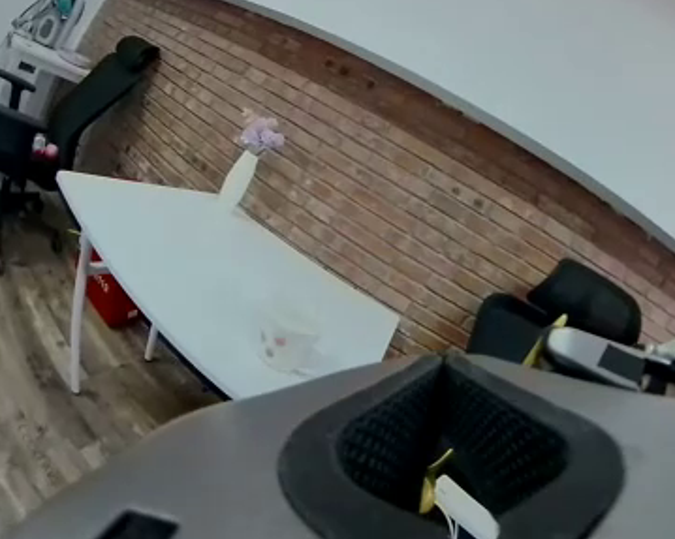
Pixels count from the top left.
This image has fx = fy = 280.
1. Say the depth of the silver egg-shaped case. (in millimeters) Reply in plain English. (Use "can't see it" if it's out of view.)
can't see it
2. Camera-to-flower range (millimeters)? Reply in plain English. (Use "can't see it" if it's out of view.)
It's about 880 mm away.
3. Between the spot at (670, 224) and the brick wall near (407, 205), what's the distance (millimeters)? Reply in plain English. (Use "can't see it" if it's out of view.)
906 mm or so.
